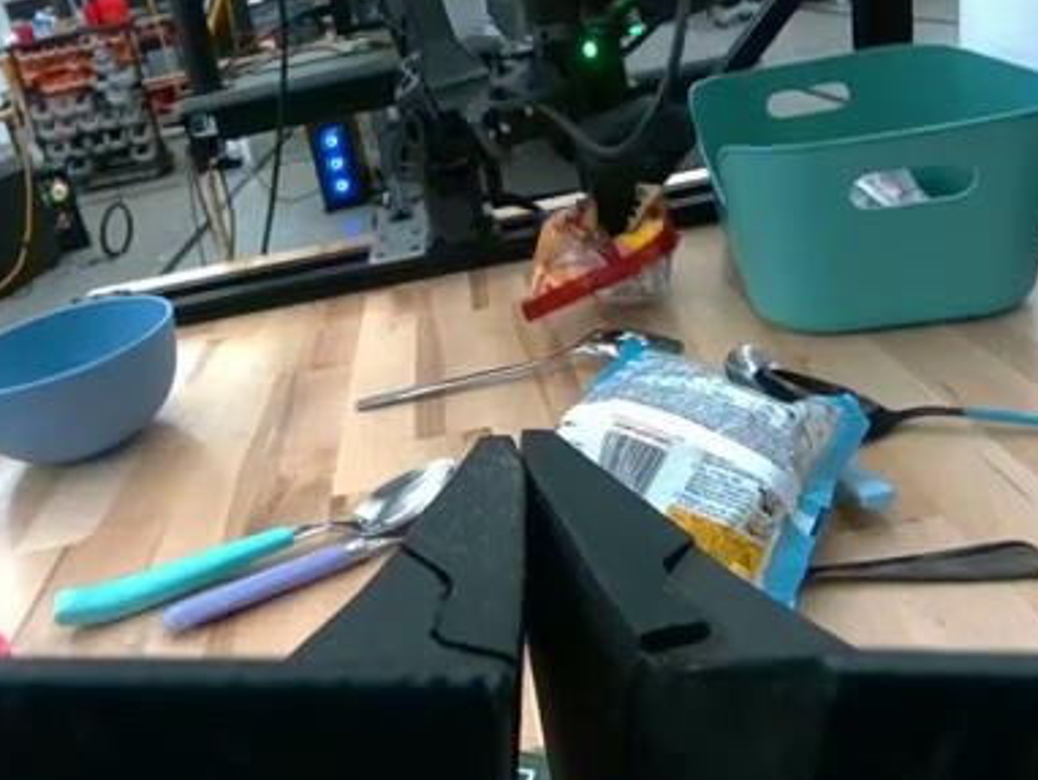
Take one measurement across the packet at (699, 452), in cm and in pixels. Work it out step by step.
Physical size ≈ 10.3 cm
Edge pixels: (577, 402), (826, 504)
Size in pixels = √((826 − 577)² + (504 − 402)²) = 269 px
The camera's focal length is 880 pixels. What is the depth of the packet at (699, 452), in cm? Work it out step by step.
Depth = focal length × physical size ÷ size in pixels = 880 × 10.3 ÷ 269 = 33.7 cm
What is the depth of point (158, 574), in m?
0.397
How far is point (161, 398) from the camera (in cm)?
55.4
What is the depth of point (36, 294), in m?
3.560
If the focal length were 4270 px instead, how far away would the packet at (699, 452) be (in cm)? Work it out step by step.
Depth = focal length × physical size ÷ size in pixels = 4270 × 10.3 ÷ 269 = 163.5 cm
